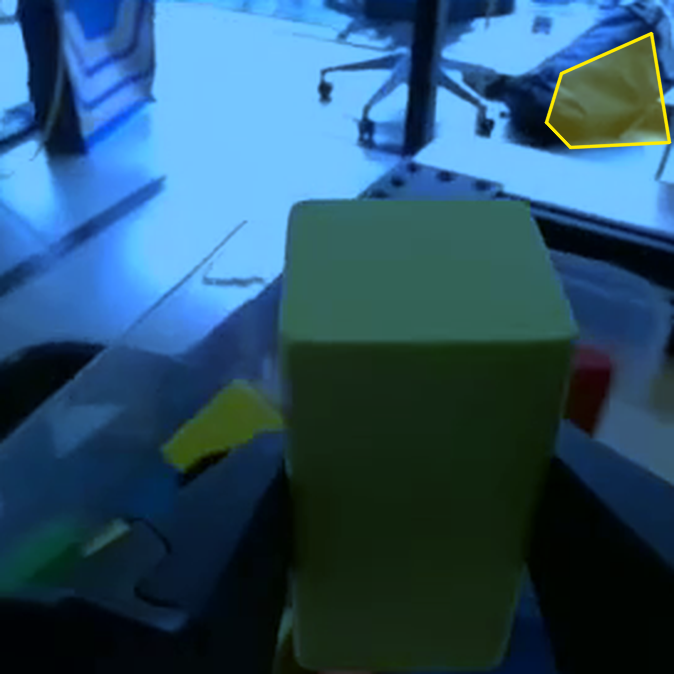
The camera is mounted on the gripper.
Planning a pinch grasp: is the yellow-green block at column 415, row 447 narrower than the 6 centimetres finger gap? Yes
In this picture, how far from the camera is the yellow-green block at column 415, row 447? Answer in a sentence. It's about 8.5 centimetres away.
